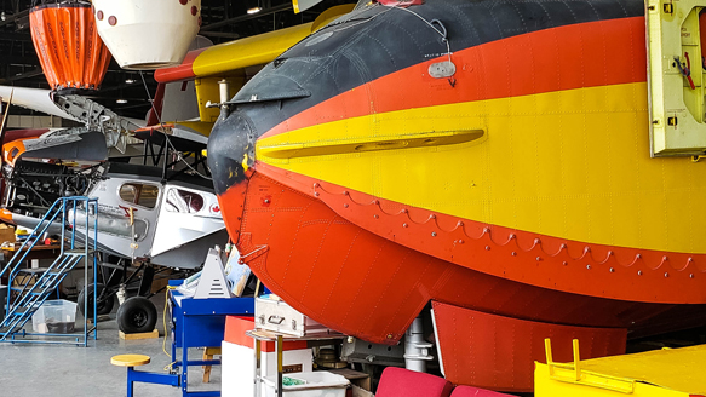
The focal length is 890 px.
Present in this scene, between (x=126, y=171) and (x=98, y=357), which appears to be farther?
(x=126, y=171)

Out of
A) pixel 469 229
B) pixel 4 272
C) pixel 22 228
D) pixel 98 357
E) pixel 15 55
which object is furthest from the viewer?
pixel 15 55

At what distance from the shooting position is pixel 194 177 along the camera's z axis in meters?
12.0

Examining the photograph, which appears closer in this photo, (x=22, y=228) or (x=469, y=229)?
(x=469, y=229)

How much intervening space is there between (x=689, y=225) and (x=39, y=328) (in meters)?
8.95

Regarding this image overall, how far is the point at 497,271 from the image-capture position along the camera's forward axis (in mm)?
4810

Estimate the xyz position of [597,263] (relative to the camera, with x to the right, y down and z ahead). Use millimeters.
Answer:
(1317, 347, 4982)

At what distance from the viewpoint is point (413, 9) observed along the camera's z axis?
197 inches

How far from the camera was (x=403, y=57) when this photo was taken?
470 centimetres

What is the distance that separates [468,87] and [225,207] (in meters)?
1.47

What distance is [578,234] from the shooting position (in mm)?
4954

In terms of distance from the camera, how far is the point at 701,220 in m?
5.20

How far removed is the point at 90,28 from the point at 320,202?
4.74 metres

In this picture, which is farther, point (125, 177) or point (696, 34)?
point (125, 177)

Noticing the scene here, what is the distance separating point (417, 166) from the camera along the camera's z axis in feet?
15.3

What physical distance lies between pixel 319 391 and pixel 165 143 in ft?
19.7

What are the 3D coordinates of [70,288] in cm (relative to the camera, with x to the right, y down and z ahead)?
(-442, 141, 1365)

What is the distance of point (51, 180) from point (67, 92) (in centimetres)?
556

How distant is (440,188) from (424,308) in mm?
788

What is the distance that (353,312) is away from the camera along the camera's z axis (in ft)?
16.3

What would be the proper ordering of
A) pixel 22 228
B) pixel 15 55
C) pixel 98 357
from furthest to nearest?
1. pixel 15 55
2. pixel 22 228
3. pixel 98 357

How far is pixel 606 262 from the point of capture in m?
5.00

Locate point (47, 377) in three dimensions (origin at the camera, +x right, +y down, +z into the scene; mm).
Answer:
(-3168, 1856, 9067)
